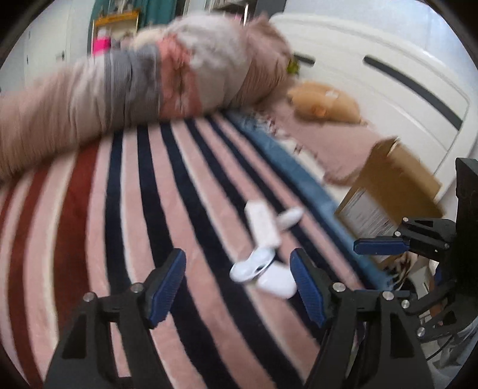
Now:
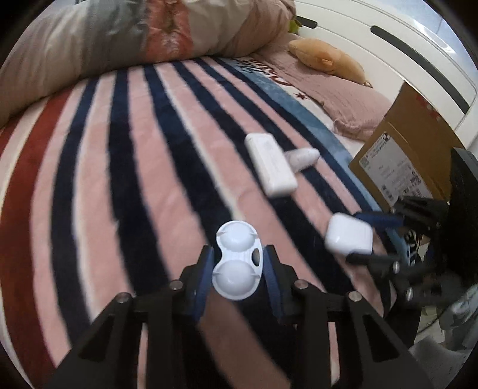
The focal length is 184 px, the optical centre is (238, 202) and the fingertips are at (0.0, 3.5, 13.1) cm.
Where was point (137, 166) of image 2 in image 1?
[167, 230]
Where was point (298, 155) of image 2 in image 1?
[285, 217]
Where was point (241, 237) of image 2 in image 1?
[242, 277]
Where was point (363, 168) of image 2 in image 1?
[344, 216]
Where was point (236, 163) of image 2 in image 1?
[238, 227]
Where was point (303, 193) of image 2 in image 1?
[287, 247]
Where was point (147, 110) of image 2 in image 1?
[169, 180]
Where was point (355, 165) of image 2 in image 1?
[338, 214]
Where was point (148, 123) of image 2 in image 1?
[172, 194]
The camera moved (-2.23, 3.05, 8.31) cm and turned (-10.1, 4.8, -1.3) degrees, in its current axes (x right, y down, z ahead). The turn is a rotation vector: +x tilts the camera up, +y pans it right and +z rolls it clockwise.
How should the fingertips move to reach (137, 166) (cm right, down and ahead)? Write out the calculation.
In image 1: (167, 230)
Lens distortion: too large to triangulate
Depth by eye ≈ 15.6 cm
Right of the camera ≈ -9.7 cm
Down from the camera ≈ -3.5 cm
Offset = (right, down, depth) - fingertips = (-9.7, -3.5, 15.6) - (0.0, 3.5, 13.1) = (-9.7, -7.0, 2.5) cm
Is that point where the fingertips would close? no
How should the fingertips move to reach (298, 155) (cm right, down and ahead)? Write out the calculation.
In image 1: (285, 217)
Lens distortion: too large to triangulate
Depth by eye ≈ 20.4 cm
Right of the camera ≈ 7.1 cm
Down from the camera ≈ -5.6 cm
Offset = (right, down, depth) - fingertips = (7.1, -5.6, 20.4) - (0.0, 3.5, 13.1) = (7.1, -9.1, 7.3) cm
Is that point where the fingertips would close? no
